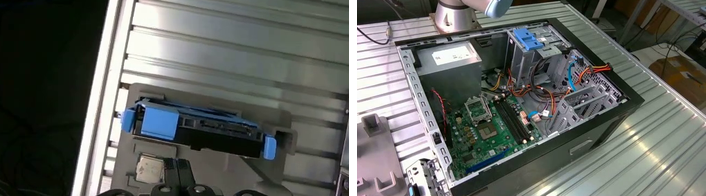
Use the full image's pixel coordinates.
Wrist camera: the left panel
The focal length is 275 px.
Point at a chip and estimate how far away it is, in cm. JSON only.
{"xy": [148, 169], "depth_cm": 34.4}
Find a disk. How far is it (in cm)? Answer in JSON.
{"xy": [200, 128], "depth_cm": 21.2}
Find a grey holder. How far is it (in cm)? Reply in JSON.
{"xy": [213, 101], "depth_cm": 36.1}
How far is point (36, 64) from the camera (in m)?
1.224
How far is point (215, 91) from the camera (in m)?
0.368
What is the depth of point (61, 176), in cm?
120.7
